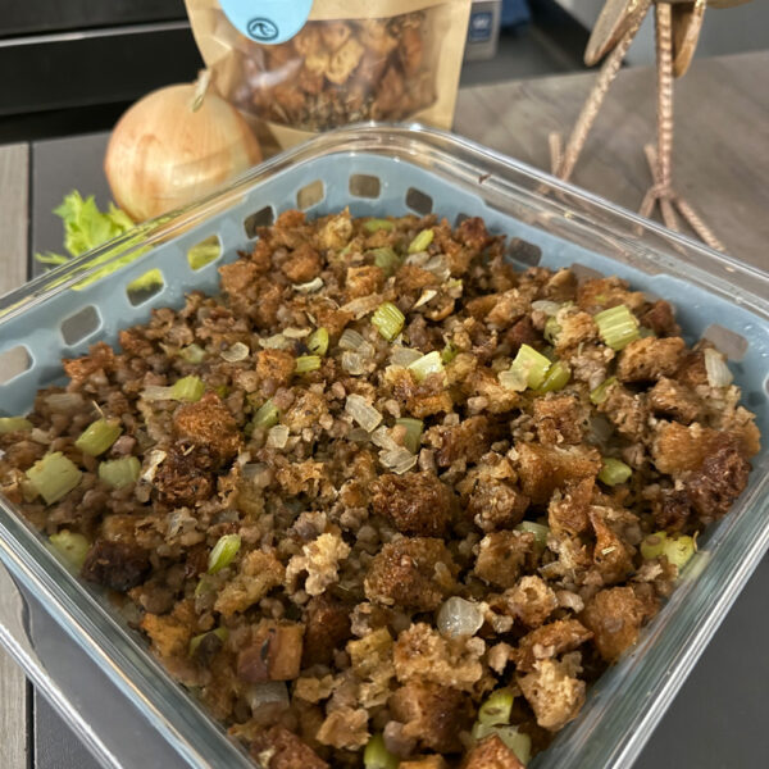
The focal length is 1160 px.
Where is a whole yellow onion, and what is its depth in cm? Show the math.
Position in the image: (176, 149)
Edge pixels: (109, 185), (239, 114)
Size in the image = √((239 − 109)² + (185 − 114)²) = 148 px
True size ≈ 7.2 cm
Depth = focal length × true size / size in the image = 1160 × 7.2 / 148 = 56.4 cm
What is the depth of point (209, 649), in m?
0.398
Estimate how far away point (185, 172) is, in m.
0.567
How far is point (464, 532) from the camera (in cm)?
43.5
